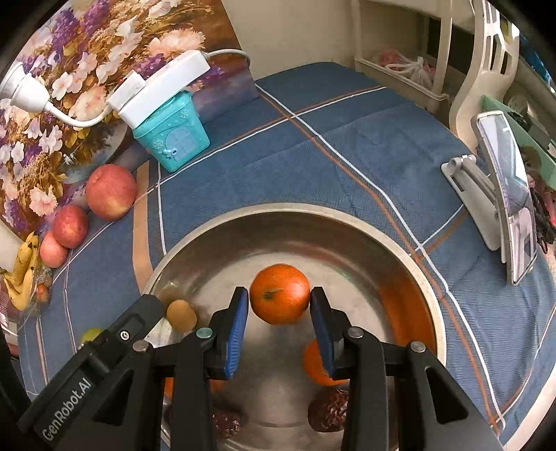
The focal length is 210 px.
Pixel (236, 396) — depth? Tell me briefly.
The distance between the lens and pixel (236, 396) is 13.1 cm.
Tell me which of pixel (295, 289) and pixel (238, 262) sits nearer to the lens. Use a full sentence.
In the comparison between pixel (295, 289) and pixel (238, 262), the closer to the camera is pixel (295, 289).
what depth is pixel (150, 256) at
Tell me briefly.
The camera's distance to pixel (150, 256) comes out to 18.8 cm.
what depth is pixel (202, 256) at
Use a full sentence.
Relative to the camera, pixel (202, 256) sits at a depth of 16.6 cm.
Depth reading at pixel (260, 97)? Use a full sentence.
Seen from the camera, pixel (260, 97) lies at a depth of 28.7 cm.
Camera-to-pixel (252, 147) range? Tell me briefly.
Along the camera's viewing axis, pixel (252, 147) is 23.1 cm out.
